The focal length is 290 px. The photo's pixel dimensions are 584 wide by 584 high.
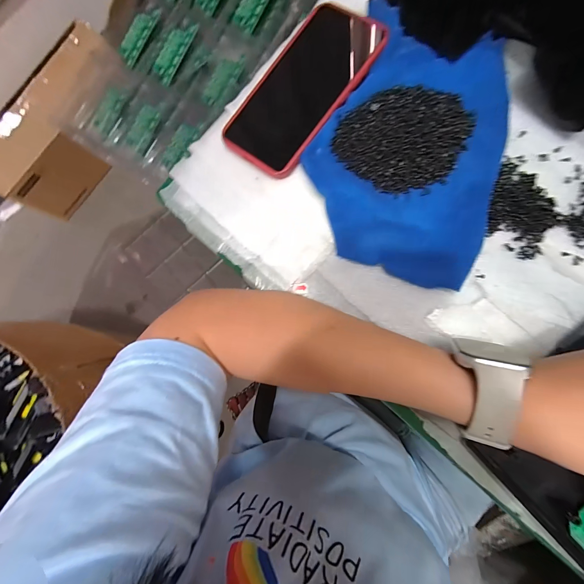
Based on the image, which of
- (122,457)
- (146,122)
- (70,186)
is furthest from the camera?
(70,186)

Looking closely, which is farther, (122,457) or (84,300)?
(84,300)

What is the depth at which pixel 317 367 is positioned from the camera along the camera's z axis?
200mm

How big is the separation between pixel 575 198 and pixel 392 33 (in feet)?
0.687

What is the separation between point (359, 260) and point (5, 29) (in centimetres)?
144.4

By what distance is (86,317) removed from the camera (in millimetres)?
1176

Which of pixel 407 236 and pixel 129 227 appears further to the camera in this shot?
pixel 129 227

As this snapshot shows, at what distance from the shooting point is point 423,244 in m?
0.238

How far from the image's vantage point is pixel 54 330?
964 millimetres

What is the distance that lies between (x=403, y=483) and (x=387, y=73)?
0.416 m

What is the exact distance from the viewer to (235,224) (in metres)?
0.267

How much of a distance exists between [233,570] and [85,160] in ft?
4.504

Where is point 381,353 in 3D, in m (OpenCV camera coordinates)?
(0.062, 0.042, 0.196)

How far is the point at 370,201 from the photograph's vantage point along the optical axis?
245 mm

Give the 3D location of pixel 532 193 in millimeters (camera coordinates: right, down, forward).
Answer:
(194, -80, 231)

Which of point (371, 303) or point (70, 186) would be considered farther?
point (70, 186)

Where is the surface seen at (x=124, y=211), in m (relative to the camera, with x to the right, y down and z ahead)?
(-0.809, -0.387, 1.377)

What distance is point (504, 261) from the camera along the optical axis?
23.3 centimetres

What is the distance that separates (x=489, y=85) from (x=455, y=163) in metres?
0.071

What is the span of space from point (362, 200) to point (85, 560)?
26.6 cm

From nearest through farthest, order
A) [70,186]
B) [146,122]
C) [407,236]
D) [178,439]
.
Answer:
[178,439], [407,236], [146,122], [70,186]

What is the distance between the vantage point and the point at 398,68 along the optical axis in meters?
0.253

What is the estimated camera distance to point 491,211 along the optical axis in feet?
0.759
